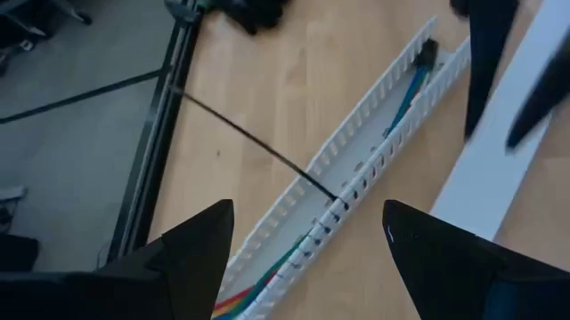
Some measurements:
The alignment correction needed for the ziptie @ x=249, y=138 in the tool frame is 6.1cm left and 4.6cm down.
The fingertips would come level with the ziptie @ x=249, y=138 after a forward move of 27.9cm.
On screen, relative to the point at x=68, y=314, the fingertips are higher.
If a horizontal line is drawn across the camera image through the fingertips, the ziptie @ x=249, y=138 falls above it.
